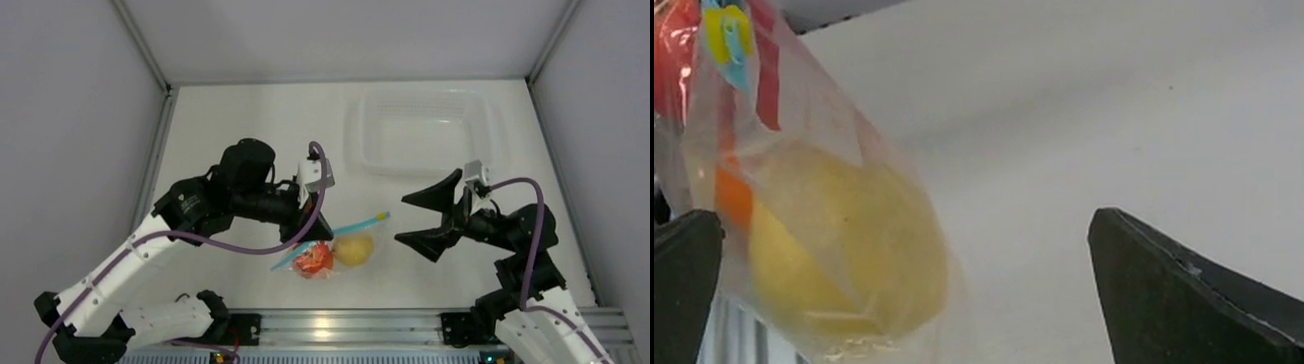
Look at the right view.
you're the gripper. is the fake food at (838, 249) less than 10 cm from your fingertips? Write 1 for yes and 0 for no.
1

